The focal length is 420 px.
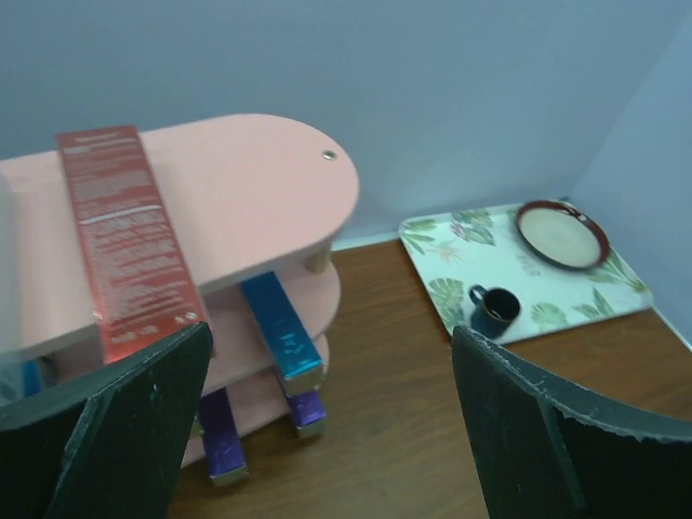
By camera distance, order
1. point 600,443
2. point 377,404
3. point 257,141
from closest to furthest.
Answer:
point 600,443 → point 257,141 → point 377,404

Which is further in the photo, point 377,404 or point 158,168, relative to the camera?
point 377,404

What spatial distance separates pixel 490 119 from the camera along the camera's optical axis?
756mm

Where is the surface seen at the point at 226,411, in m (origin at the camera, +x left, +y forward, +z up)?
(0.156, 0.519, -0.183)

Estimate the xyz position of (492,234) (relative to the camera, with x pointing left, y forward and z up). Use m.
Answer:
(-0.293, 0.885, 0.061)

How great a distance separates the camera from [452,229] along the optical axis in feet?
2.892

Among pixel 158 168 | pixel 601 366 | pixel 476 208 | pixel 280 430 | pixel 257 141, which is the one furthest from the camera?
pixel 476 208

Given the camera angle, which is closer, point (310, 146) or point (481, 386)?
point (481, 386)

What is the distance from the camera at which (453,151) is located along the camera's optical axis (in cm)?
78.6

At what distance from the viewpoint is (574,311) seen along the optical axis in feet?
2.556

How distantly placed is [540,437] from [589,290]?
85.4cm

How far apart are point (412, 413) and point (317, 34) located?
544mm

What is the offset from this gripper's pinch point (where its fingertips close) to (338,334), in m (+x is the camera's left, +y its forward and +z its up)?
(0.015, 0.547, -0.093)

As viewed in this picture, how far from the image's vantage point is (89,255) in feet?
0.823

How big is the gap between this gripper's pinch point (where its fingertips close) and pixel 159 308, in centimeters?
13.7

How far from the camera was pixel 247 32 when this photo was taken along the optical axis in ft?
1.689

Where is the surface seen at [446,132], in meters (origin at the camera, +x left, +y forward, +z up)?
(-0.165, 0.745, 0.232)

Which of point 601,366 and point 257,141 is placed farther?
point 601,366

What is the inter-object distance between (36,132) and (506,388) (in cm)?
62.8

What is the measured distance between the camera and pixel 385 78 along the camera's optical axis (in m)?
0.626

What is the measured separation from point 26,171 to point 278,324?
24.7 cm

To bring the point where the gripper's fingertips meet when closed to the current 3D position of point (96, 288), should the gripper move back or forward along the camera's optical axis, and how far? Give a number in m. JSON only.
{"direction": "forward", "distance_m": 0.092}

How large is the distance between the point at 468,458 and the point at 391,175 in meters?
0.484

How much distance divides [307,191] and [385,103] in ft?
1.177

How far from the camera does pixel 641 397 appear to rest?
2.257 ft

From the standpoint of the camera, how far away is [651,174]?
0.831 m

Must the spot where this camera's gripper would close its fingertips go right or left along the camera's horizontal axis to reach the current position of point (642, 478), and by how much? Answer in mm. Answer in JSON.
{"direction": "right", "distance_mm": 45}
